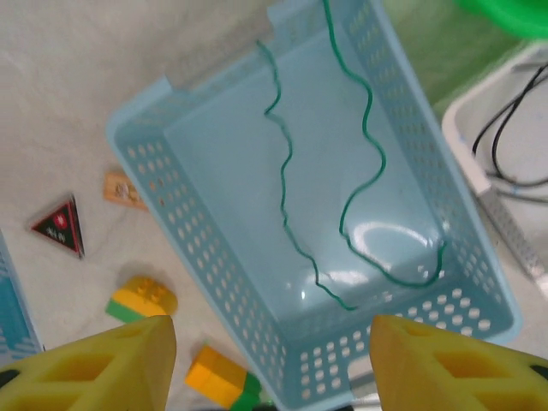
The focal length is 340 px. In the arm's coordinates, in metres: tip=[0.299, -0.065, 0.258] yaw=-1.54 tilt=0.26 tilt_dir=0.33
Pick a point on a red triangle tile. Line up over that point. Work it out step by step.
Red triangle tile: at (60, 226)
Where the gripper would land: (289, 192)
Offset right in the picture ≈ -0.241 m
Offset up in the picture ≈ -0.038 m
Picture right, in the arm's axes = (cos(yaw), sin(yaw)) = (cos(-1.54), sin(-1.54)) = (0.031, -1.000)
Picture up, in the arm's axes = (-sin(yaw), cos(yaw)) = (1.000, 0.031)
Move = offset right × picture right + offset up × picture up = -0.241 × (0.031, -1.000) + (-0.038) × (1.000, 0.031) = (-0.045, 0.240) m
Target = tip + move = (0.299, -0.065) + (-0.045, 0.240) = (0.254, 0.175) m
Length of the move = √((-0.045)² + 0.240²) = 0.244 m
Already lined up (within 0.02 m)? 0.244 ≥ 0.02, so no
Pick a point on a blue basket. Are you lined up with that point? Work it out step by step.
Blue basket: at (215, 283)
Where the gripper would land: (289, 192)
Offset right in the picture ≈ -0.061 m
Offset up in the picture ≈ -0.068 m
Picture right, in the arm's axes = (cos(yaw), sin(yaw)) = (cos(-1.54), sin(-1.54)) = (0.031, -1.000)
Picture up, in the arm's axes = (-sin(yaw), cos(yaw)) = (1.000, 0.031)
Move = offset right × picture right + offset up × picture up = -0.061 × (0.031, -1.000) + (-0.068) × (1.000, 0.031) = (-0.070, 0.059) m
Target = tip + move = (0.299, -0.065) + (-0.070, 0.059) = (0.229, -0.006) m
Length of the move = √((-0.070)² + 0.059²) = 0.092 m
Lined up (within 0.02 m)? 0.092 ≥ 0.02, so no
